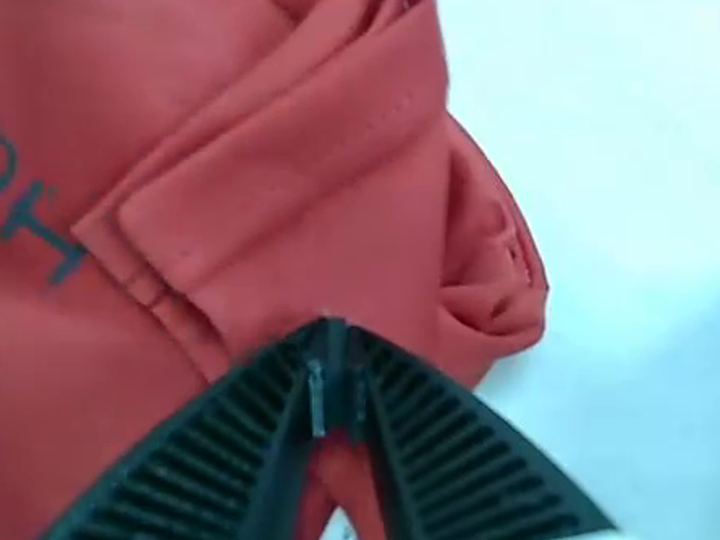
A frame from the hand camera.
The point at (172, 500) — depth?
8.9 cm

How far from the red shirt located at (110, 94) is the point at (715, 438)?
16.7 cm

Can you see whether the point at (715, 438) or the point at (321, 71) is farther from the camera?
the point at (715, 438)

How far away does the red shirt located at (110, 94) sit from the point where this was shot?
14.3 cm

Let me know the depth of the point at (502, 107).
17.6 cm

